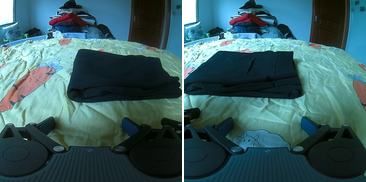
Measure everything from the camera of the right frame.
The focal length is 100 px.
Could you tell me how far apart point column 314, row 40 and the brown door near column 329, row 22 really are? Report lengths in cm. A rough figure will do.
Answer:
Approximately 61 cm.
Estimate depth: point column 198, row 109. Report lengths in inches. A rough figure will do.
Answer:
Somewhere near 6 in.
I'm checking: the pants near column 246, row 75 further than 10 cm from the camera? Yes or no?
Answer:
Yes
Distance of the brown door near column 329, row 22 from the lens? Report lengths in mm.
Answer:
Approximately 1762 mm.
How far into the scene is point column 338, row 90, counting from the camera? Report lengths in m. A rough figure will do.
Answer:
0.21 m, roughly.
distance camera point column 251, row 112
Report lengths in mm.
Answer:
About 156 mm from the camera.
